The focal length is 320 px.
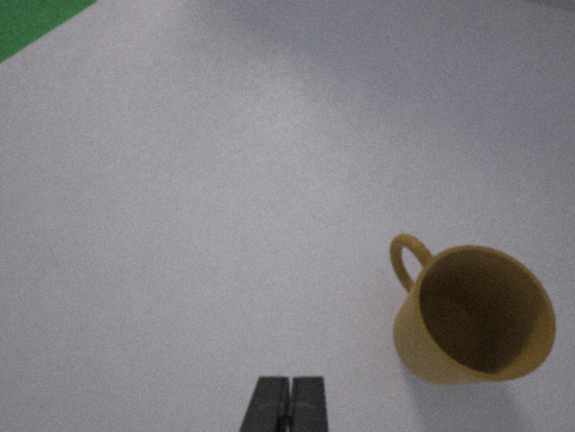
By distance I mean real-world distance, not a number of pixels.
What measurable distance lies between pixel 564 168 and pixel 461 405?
26.6 centimetres

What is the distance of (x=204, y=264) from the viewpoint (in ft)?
1.129

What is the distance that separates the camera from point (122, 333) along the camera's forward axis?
0.325 m

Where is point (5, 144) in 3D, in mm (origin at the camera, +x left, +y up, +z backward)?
(386, 99, -490)

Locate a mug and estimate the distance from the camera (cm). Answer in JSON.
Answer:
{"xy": [470, 315], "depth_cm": 26.6}

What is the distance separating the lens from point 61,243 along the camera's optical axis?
39.0 cm

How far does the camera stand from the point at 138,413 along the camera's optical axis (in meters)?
0.288

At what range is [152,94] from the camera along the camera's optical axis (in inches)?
19.36

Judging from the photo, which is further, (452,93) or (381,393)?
(452,93)

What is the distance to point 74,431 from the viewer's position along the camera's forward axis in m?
0.292

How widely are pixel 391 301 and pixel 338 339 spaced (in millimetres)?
59

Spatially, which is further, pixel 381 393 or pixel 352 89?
pixel 352 89

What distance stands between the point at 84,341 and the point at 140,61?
0.418 meters

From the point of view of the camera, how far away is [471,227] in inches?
12.14

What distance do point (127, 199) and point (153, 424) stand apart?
0.240 meters

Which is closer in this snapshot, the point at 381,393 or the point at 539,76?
the point at 381,393

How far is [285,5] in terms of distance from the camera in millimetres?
550

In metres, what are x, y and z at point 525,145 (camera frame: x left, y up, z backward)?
(-0.269, 0.079, -0.341)
